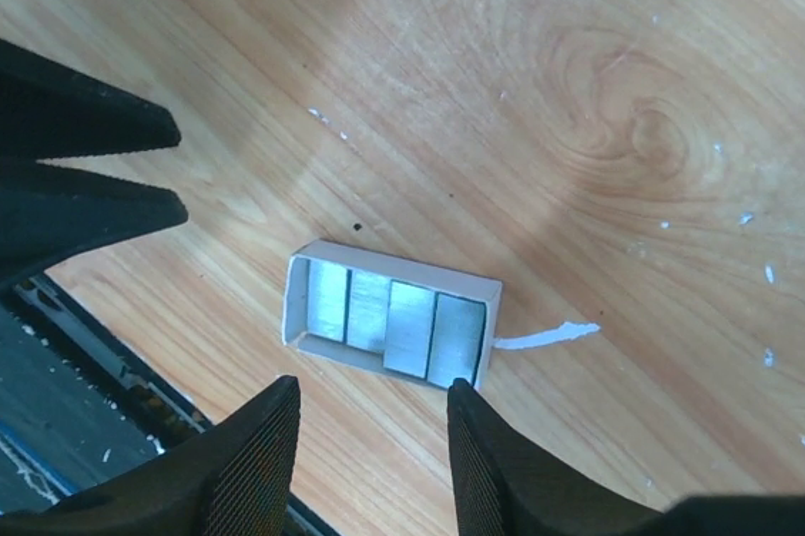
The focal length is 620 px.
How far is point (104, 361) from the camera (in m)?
0.238
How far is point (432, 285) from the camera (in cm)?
15.6
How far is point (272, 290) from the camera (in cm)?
18.9
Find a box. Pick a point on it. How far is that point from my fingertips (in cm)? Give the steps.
Where the fingertips would meet: pixel (371, 389), depth ~ 14.9 cm
Box: pixel (396, 265), depth ~ 16.4 cm
Ahead = object depth - fingertip depth = 16.4 - 14.9 = 1.5 cm
Right of the fingertips ~ 0.6 cm
Down from the fingertips ~ -3.1 cm
Straight-line distance = sqrt(ahead**2 + right**2 + down**2) = sqrt(1.5**2 + 0.6**2 + (-3.1)**2) = 3.5 cm
